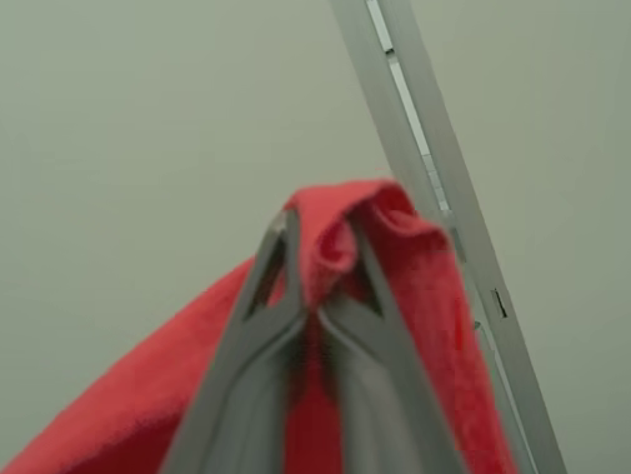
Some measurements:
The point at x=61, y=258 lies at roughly 71.7 centimetres from the camera.
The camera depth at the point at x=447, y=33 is 55.4 centimetres.
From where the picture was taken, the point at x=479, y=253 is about 59.2 centimetres away.
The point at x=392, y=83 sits 57.3 centimetres from the camera.
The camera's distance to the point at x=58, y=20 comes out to 63.2 centimetres.
